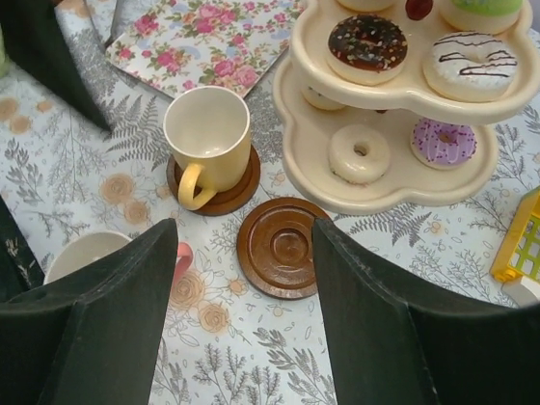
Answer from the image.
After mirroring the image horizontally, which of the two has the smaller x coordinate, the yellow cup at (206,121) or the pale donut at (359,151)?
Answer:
the pale donut
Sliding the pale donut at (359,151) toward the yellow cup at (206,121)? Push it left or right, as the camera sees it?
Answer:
left
